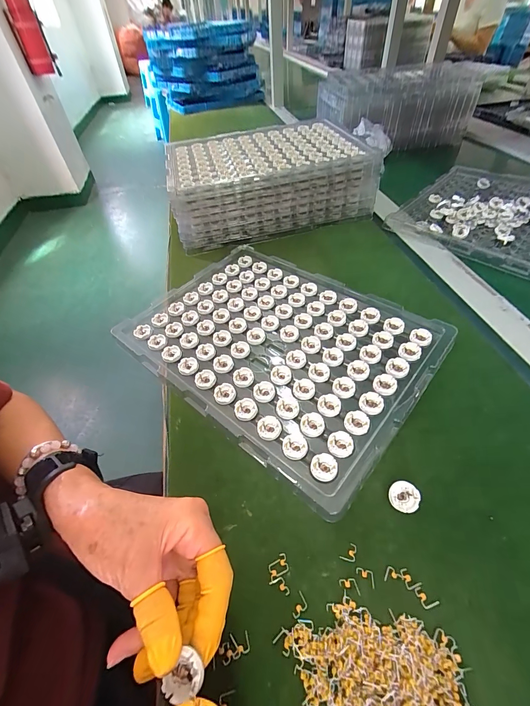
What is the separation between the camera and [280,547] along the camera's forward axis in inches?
9.55

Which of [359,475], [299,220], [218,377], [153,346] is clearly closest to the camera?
[359,475]

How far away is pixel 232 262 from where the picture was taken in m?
0.498

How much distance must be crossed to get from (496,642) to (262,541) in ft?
0.535

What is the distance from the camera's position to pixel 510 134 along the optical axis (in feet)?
2.757

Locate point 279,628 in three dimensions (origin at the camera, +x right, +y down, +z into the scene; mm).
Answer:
(10, 189, 212)

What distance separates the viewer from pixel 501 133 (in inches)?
33.35

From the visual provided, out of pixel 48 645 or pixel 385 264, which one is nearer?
pixel 48 645

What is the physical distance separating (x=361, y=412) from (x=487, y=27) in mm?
2784

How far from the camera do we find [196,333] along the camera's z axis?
39.9cm

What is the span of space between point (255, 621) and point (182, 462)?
13.8 centimetres

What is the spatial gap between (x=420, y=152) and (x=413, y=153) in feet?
0.063

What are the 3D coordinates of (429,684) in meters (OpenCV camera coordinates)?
(0.097, 0.196, 0.181)

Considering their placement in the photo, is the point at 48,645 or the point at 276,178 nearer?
the point at 48,645

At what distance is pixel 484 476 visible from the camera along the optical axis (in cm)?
26.3

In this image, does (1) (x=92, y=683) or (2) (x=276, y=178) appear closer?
(1) (x=92, y=683)

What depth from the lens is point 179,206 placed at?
1.607 feet

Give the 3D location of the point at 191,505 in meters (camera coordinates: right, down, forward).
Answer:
(-0.051, 0.104, 0.211)

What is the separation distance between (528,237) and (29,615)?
791mm

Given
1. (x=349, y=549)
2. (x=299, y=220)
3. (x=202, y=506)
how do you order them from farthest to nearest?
1. (x=299, y=220)
2. (x=349, y=549)
3. (x=202, y=506)

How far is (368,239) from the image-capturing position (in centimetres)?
52.5

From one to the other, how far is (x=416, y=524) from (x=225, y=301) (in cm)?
33.4

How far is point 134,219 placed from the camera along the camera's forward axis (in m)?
2.357
